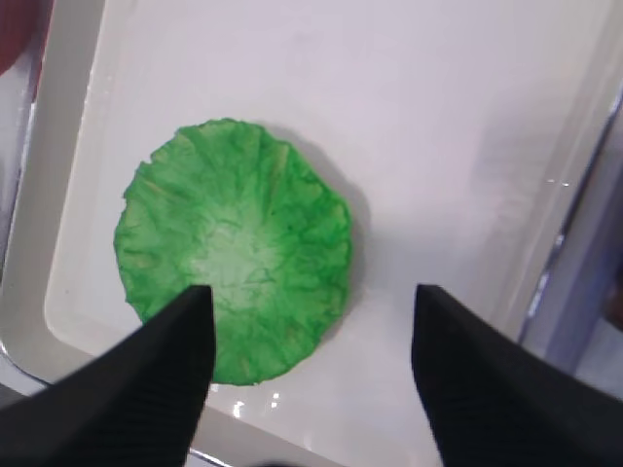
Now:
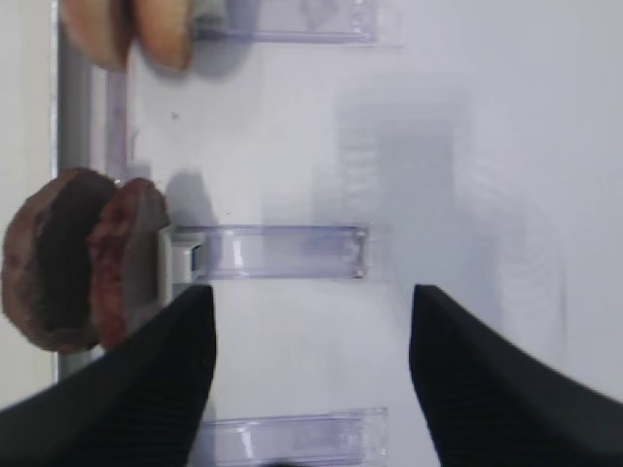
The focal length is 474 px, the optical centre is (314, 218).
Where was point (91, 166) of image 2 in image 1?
out of view
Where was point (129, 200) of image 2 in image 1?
out of view
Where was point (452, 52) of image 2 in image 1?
out of view
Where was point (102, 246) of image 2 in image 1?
out of view
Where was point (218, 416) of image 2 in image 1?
out of view
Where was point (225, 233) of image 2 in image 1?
out of view
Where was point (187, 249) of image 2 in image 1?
out of view
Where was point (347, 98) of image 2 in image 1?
out of view
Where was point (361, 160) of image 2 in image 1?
out of view
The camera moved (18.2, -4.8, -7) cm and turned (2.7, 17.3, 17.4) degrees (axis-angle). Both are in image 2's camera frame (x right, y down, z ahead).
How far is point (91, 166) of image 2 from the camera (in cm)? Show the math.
In image 1: out of view, so can't triangulate
Estimated depth ≈ 29.2 cm
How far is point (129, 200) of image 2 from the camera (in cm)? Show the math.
In image 1: out of view, so can't triangulate
Estimated depth ≈ 22.2 cm
